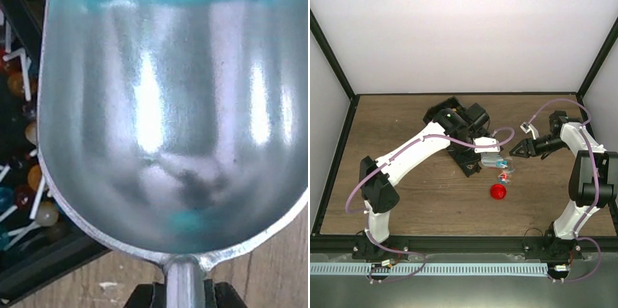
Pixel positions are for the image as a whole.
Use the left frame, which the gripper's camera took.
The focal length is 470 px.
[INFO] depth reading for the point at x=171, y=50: 113 mm.
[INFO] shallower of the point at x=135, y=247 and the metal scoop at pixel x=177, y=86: The point at x=135, y=247.
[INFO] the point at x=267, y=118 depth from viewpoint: 101 mm.
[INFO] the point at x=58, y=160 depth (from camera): 97 mm.
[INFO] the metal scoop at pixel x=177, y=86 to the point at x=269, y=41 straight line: 23 mm.
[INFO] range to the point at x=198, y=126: 106 mm.
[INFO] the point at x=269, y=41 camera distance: 106 mm.
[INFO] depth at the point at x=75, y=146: 100 mm.
